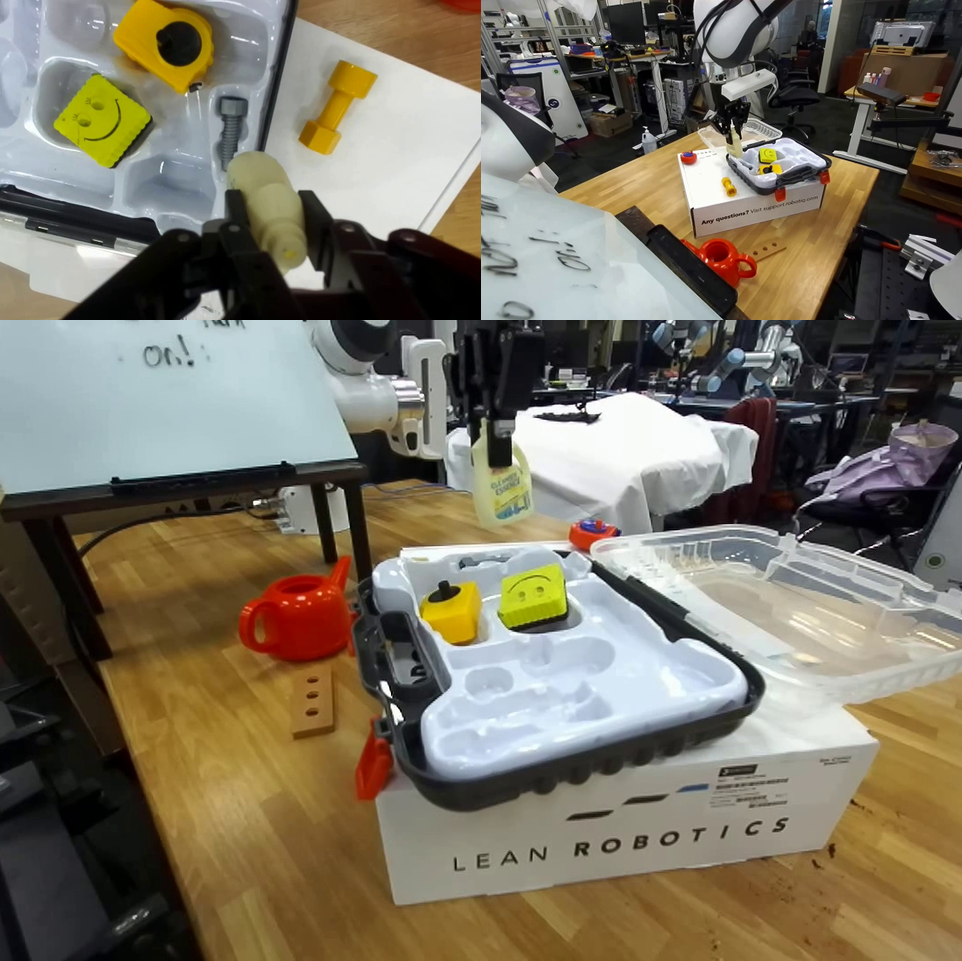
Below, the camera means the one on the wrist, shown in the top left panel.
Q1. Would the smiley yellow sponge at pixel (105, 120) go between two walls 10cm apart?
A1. yes

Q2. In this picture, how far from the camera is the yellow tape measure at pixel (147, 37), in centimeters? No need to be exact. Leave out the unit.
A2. 24

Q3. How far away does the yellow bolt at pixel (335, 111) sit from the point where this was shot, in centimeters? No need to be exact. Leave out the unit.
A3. 26

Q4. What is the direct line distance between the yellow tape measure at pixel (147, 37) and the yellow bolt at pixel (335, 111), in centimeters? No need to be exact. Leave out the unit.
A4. 15

